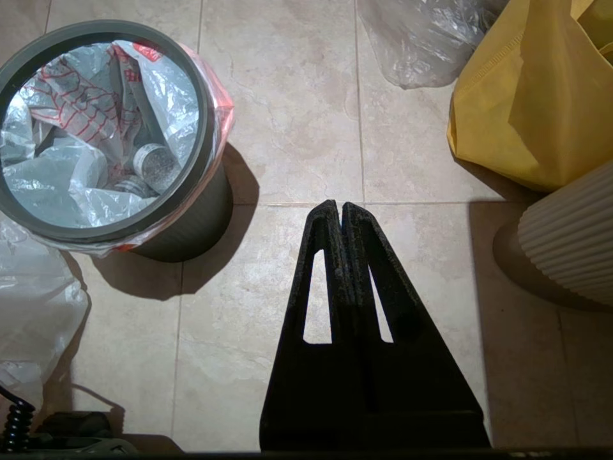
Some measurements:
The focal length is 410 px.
Query: What distance separates the yellow tote bag at pixel (543, 96) from the camera?
Result: Estimated at 0.538 m.
Query: So how much further back is the spot at (41, 26) than the spot at (189, 409), then?
Result: It's 0.193 m deeper.
Query: Estimate the real-world distance between the yellow tote bag at pixel (543, 96) and the spot at (215, 197).
Result: Roughly 0.458 m in a straight line.
Query: How far off is the spot at (36, 298) from the spot at (436, 32)?
Result: Looks like 0.769 m.
